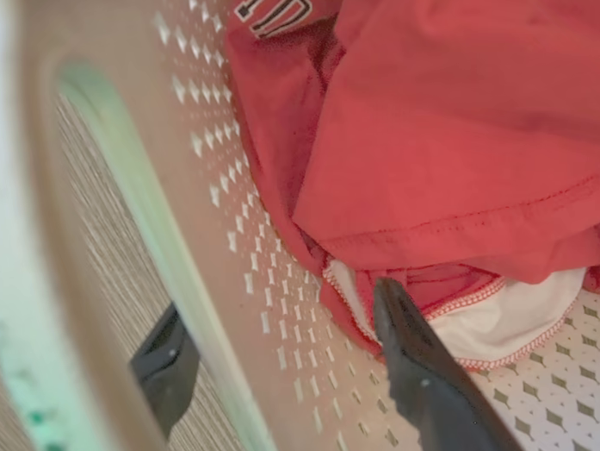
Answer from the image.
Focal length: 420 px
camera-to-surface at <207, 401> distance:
245 mm.
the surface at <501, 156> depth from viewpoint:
120 mm.
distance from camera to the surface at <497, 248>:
132 mm.
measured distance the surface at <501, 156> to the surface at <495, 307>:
72 mm.
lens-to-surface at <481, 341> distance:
168 mm.
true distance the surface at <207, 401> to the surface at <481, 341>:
160 mm.
